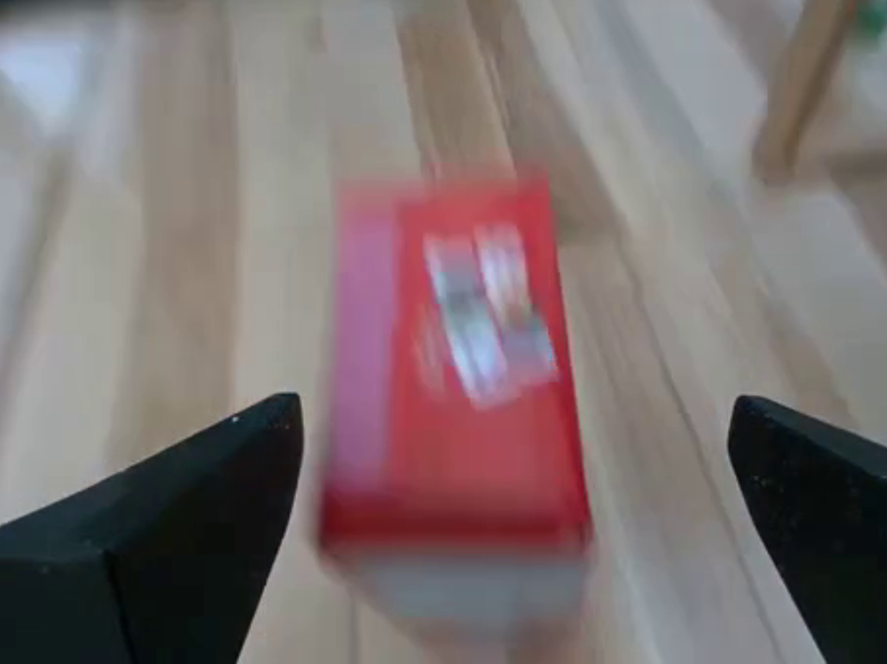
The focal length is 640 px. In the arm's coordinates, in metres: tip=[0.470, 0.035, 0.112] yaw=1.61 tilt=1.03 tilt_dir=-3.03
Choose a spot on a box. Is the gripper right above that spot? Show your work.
Box: pixel (457, 529)
Where the gripper would land: (524, 428)
Gap right in the picture ~ -0.010 m
Gap up in the picture ~ -0.022 m
Picture right, in the arm's axes = (cos(yaw), sin(yaw)) = (cos(1.61), sin(1.61)) = (-0.039, 0.999)
Picture up, in the arm's axes = (-sin(yaw), cos(yaw)) = (-0.999, -0.039)
Move = gap right * picture right + gap up * picture up = -0.010 * (-0.039, 0.999) + (-0.022) * (-0.999, -0.039) = (0.022, -0.009) m
New position = tip + move = (0.470, 0.035) + (0.022, -0.009) = (0.492, 0.026) m
Length of the move = sqrt(0.022**2 + (-0.009)**2) = 0.024 m
Lined up (within 0.02 m)? 0.024 >= 0.02, so no
